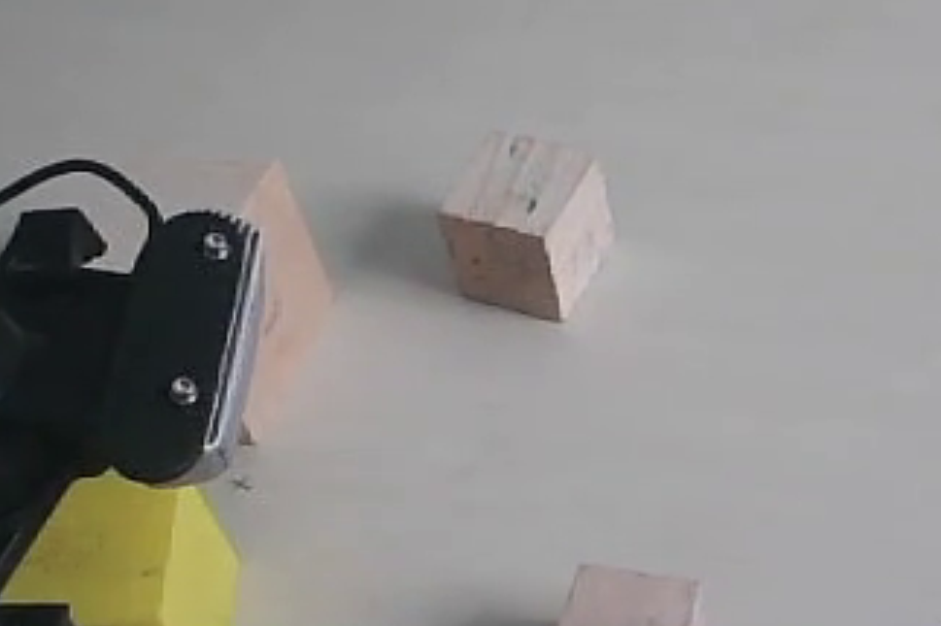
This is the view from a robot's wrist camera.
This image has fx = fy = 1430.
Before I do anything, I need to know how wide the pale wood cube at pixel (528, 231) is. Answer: 7.1 cm
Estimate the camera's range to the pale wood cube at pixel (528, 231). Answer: 54.1 cm
